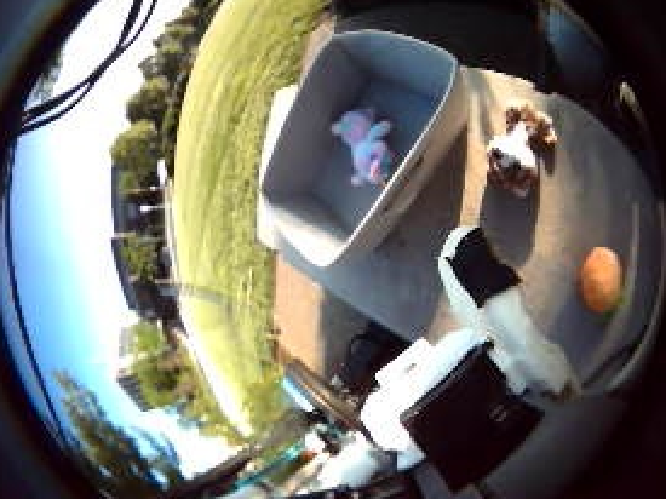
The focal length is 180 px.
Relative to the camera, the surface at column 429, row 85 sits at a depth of 7.9 inches.
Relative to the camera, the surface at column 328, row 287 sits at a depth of 21.0 inches.
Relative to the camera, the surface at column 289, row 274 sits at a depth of 63.0 inches.
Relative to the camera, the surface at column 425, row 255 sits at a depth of 13.2 inches.
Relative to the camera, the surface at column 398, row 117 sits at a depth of 11.7 inches.
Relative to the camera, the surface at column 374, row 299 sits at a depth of 17.2 inches.
